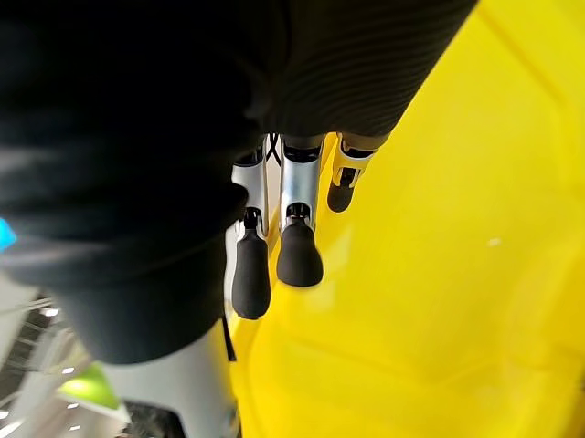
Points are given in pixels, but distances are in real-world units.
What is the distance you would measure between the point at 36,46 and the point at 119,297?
0.039 m

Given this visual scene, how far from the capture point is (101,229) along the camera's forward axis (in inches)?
1.83

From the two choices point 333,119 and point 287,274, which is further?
point 287,274

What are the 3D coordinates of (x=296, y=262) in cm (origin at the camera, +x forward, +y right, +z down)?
(13.7, 0.6, 1.6)

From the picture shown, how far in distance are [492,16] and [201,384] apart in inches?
12.23

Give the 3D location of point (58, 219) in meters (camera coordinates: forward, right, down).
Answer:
(0.045, -0.037, -0.002)

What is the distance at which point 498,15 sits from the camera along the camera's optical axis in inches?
8.36

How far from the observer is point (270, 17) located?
0.149 feet

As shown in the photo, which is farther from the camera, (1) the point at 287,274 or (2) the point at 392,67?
(1) the point at 287,274

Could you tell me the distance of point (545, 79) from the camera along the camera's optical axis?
0.748 feet

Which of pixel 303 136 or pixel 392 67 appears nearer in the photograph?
pixel 392 67

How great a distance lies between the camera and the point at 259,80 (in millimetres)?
53

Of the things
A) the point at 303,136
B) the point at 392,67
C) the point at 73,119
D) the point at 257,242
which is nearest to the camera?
the point at 73,119

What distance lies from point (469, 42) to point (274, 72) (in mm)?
241

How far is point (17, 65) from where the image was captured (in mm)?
33

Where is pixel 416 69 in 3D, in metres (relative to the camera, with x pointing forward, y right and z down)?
(0.065, 0.031, -0.038)

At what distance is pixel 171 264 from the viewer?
0.053m

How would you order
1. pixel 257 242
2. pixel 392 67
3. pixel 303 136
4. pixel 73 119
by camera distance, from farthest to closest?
pixel 257 242
pixel 303 136
pixel 392 67
pixel 73 119

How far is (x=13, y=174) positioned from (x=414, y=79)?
84 millimetres

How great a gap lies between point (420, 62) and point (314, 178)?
73 mm

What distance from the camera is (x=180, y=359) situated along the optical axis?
0.202 ft

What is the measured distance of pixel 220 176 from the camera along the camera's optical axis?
0.056 m

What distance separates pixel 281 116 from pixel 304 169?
0.053 metres
